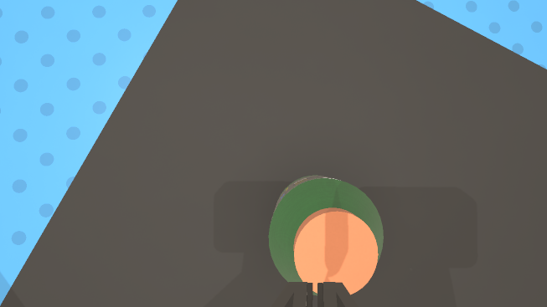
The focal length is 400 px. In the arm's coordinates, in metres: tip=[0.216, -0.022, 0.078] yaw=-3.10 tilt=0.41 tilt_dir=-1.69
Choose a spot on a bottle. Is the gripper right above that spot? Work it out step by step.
Bottle: at (325, 233)
Going straight down, the gripper lands at: (303, 239)
Offset right in the image ≈ 0.008 m
Offset up in the image ≈ 0.002 m
Image right, in the arm's axes = (cos(yaw), sin(yaw)) = (cos(-3.10), sin(-3.10)) = (-0.999, -0.042)
Image up, in the arm's axes = (-sin(yaw), cos(yaw)) = (0.042, -0.999)
Move = offset right · image right + offset up · image up = 0.008 · (-0.999, -0.042) + 0.002 · (0.042, -0.999) = (-0.008, -0.002) m
Goal = tip + move = (0.216, -0.022) + (-0.008, -0.002) = (0.208, -0.024) m
Distance to move = √((-0.008)² + (-0.002)²) = 0.008 m
Lined up (within 0.02 m)? 0.008 < 0.02, so yes
